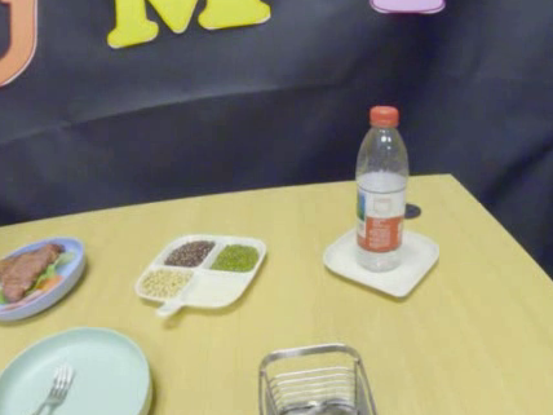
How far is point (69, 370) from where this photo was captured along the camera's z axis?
39.3 centimetres

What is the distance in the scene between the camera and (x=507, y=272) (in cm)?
46.1

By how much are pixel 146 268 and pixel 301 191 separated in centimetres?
35.2

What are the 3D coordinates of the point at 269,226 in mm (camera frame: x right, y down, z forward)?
(-12, 35, 671)

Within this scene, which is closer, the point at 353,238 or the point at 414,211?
the point at 353,238

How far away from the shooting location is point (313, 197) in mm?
762

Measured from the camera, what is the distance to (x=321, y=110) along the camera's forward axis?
0.899 m

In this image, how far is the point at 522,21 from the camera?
2.446 feet

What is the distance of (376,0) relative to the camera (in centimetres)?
78.8

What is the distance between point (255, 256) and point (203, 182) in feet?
1.424

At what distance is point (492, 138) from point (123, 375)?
933mm

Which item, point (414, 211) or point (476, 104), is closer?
point (414, 211)

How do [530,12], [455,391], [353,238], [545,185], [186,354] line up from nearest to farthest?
1. [455,391]
2. [186,354]
3. [353,238]
4. [530,12]
5. [545,185]

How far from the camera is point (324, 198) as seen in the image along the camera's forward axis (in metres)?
0.750

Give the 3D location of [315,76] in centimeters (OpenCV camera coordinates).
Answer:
(7.5, -32.9, 86.7)

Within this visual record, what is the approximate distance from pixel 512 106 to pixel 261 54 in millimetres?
588

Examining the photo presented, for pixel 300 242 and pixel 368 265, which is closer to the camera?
pixel 368 265

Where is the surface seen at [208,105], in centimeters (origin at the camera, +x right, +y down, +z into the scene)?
(-15.3, -25.8, 88.2)

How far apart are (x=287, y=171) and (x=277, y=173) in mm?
24

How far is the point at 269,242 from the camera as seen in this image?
0.620 metres

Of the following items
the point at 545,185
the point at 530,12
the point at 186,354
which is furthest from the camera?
the point at 545,185

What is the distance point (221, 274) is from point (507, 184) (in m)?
0.773

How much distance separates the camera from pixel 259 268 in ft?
1.830
